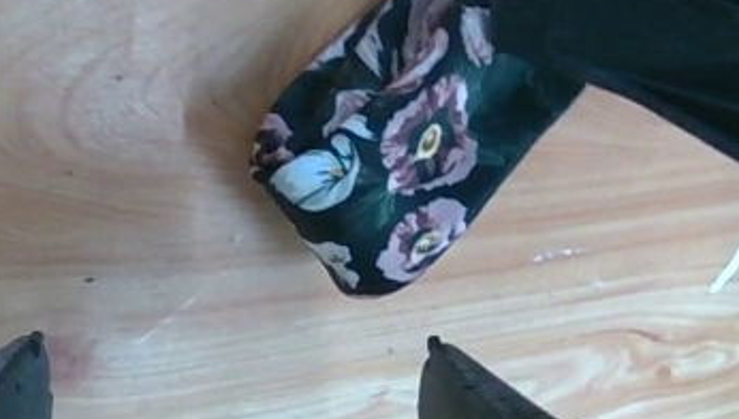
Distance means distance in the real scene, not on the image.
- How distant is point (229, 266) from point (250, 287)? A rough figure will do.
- Estimated: 8 millimetres.
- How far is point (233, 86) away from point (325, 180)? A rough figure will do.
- I'd say 29 millimetres.
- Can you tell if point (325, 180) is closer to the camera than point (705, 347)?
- yes
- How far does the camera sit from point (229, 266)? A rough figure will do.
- 191 millimetres or so.
